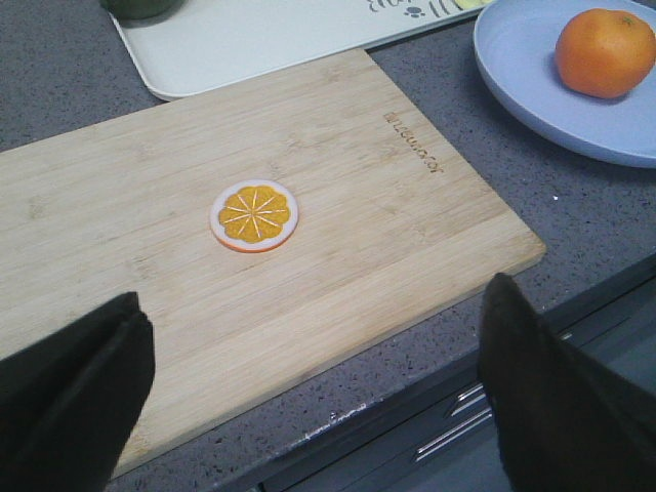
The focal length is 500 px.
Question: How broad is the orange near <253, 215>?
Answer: 2.2 inches.

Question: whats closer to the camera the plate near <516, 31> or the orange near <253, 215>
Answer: The orange.

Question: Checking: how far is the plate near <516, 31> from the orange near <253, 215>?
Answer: 12.3 inches.

